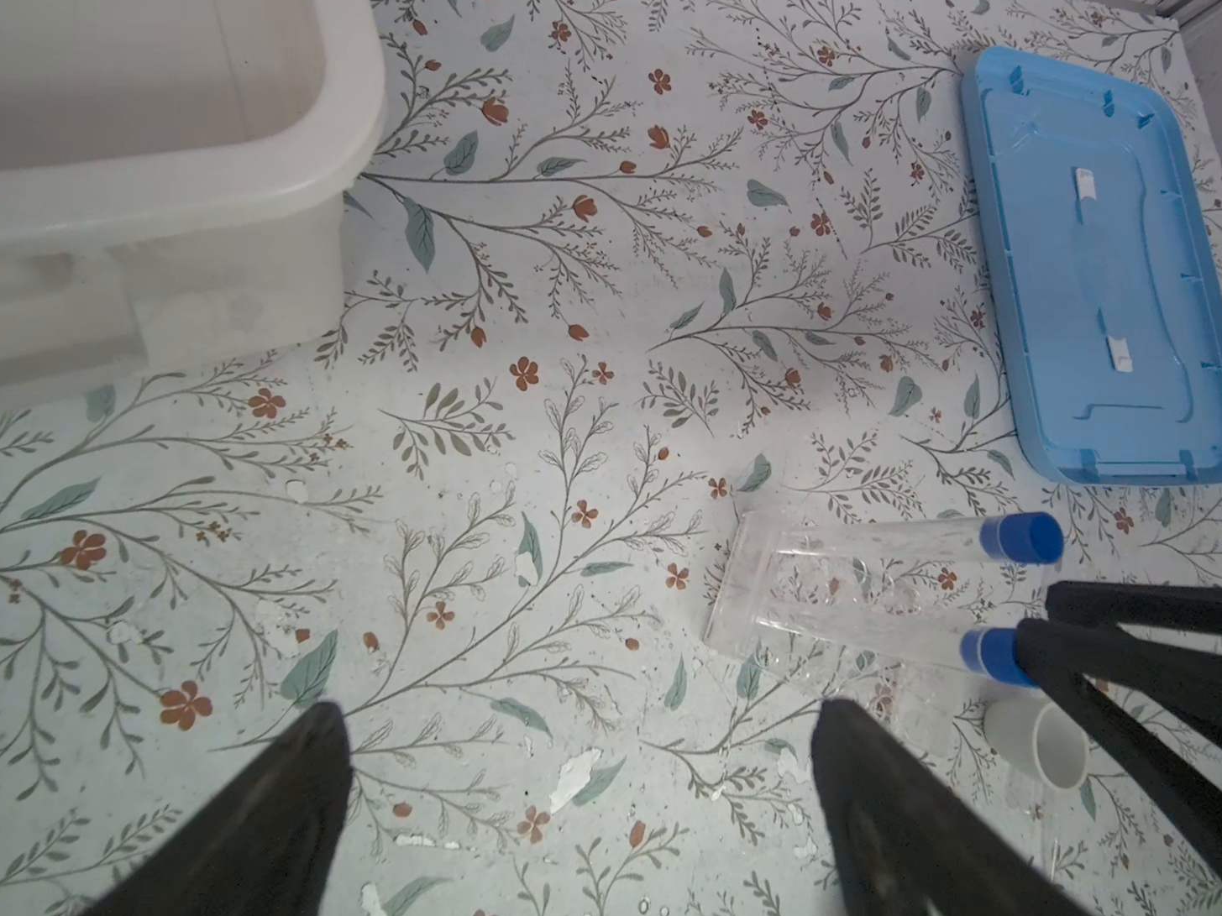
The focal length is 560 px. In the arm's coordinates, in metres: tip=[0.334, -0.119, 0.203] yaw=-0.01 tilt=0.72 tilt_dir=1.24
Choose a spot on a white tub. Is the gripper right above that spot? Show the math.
White tub: pixel (346, 112)
Where the gripper would land: (477, 609)
Offset right in the image ≈ -0.049 m
Offset up in the image ≈ 0.123 m
Image right, in the arm's axes = (cos(yaw), sin(yaw)) = (cos(-0.01), sin(-0.01)) = (1.000, -0.010)
Image up, in the arm's axes = (-sin(yaw), cos(yaw)) = (0.010, 1.000)
Move = offset right × image right + offset up × image up = -0.049 × (1.000, -0.010) + 0.123 × (0.010, 1.000) = (-0.048, 0.123) m
New position = tip + move = (0.334, -0.119) + (-0.048, 0.123) = (0.286, 0.004) m
Length of the move = √((-0.048)² + 0.123²) = 0.132 m
Lined up (within 0.02 m)? 0.132 ≥ 0.02, so no
